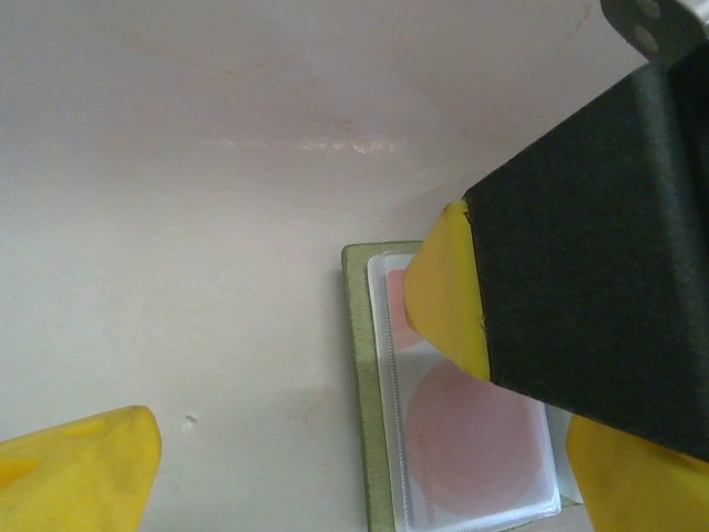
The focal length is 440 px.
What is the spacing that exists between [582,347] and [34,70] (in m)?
0.199

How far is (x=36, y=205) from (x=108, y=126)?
1.49 inches

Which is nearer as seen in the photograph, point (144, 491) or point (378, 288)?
point (144, 491)

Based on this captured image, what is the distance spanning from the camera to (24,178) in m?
0.152

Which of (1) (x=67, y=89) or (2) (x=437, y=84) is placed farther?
(2) (x=437, y=84)

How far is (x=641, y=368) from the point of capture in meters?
0.061

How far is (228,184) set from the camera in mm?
166

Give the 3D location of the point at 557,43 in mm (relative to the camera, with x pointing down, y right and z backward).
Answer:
(-108, 99, -210)

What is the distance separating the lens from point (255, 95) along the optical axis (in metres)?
0.175

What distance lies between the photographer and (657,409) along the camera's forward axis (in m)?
0.060

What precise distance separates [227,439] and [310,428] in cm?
2.9

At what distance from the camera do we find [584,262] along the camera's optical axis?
0.068 meters

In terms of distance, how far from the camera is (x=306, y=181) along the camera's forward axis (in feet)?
0.564

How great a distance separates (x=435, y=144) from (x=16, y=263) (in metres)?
0.163

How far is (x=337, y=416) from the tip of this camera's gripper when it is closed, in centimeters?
6.7

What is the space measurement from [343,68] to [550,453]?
0.570 feet

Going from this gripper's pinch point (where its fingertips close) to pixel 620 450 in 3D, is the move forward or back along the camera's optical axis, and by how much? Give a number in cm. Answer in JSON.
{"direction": "back", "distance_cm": 1.7}

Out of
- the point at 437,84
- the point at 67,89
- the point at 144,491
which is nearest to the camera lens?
the point at 144,491

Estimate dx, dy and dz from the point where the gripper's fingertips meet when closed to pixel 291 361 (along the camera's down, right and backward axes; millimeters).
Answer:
(0, -24, -64)

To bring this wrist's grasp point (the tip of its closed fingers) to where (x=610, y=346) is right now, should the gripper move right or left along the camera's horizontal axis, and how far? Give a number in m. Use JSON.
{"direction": "right", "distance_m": 0.037}

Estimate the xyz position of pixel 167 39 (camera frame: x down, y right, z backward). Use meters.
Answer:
(-0.090, -0.075, -0.172)

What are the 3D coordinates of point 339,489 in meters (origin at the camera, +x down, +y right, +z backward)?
(0.079, -0.005, -0.152)

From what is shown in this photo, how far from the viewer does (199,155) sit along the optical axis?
16.6cm

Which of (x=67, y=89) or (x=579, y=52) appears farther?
(x=579, y=52)

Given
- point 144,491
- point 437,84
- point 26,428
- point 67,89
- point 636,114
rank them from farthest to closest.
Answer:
point 437,84, point 67,89, point 26,428, point 144,491, point 636,114

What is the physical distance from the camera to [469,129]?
0.626 ft

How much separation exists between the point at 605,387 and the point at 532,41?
19.6 centimetres
